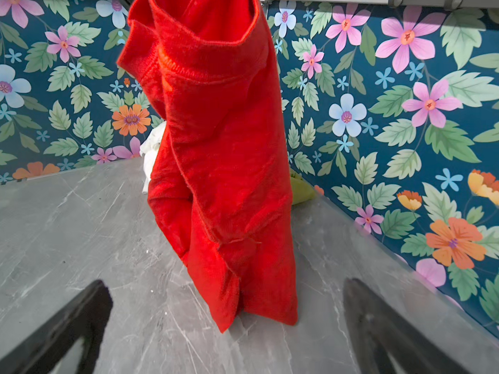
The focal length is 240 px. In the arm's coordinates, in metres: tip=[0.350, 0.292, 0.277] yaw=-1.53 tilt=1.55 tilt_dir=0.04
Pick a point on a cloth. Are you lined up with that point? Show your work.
Cloth: at (223, 134)
Spot straight below the gripper: below the image
Offset right in the image ≈ -0.001 m
Offset up in the image ≈ 0.092 m
Image right, in the arm's axes = (cos(yaw), sin(yaw)) = (cos(-1.53), sin(-1.53)) = (0.041, -0.999)
Image up, in the arm's axes = (-sin(yaw), cos(yaw)) = (0.999, 0.041)
Move = offset right · image right + offset up · image up = -0.001 · (0.041, -0.999) + 0.092 · (0.999, 0.041) = (0.092, 0.005) m
Target = tip + move = (0.350, 0.292) + (0.092, 0.005) = (0.442, 0.297) m
Length of the move = √(0.092² + 0.005²) = 0.092 m
Lined up (within 0.02 m)? 0.092 ≥ 0.02, so no
